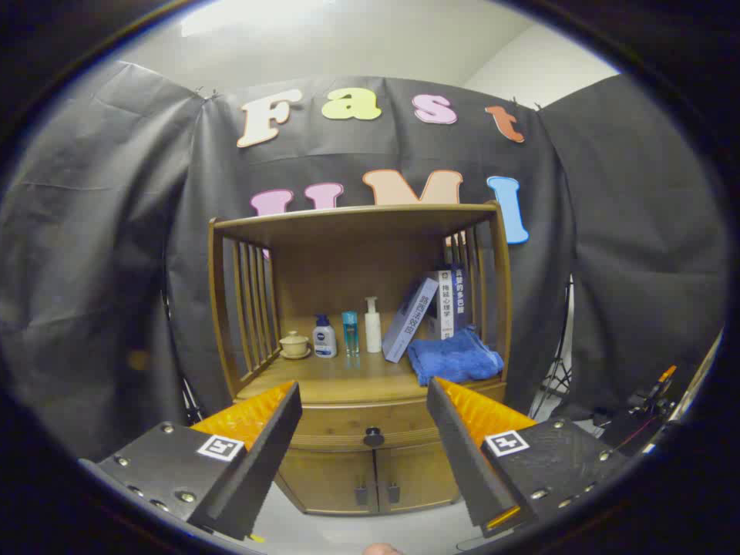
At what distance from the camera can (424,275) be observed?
684 mm

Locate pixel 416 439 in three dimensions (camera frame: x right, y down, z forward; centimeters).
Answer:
(9.5, 36.5, 39.4)

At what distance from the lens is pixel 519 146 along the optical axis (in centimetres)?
87.4

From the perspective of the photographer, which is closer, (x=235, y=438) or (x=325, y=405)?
(x=235, y=438)

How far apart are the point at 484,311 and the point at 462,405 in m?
0.464

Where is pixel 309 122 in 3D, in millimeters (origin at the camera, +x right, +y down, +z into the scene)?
(-230, -700, 787)

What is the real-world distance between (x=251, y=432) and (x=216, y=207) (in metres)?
0.882

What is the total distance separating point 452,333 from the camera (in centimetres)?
60.4

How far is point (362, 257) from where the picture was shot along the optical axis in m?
0.771

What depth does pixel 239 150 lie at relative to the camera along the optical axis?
0.757 m

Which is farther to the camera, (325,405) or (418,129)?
(418,129)

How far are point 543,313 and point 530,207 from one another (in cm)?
50.6

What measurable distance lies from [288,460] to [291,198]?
86.7 cm

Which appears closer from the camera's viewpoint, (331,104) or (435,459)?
(435,459)

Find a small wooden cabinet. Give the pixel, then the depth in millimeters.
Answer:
(360, 432), 397 millimeters

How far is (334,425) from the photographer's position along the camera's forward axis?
15.55 inches

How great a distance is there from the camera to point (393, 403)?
1.326ft

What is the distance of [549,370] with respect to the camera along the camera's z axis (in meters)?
0.938

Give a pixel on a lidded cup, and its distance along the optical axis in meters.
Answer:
[294, 343], 0.646 meters

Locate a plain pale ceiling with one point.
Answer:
[360, 38]

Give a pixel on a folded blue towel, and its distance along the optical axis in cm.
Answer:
(454,356), 46.6 cm
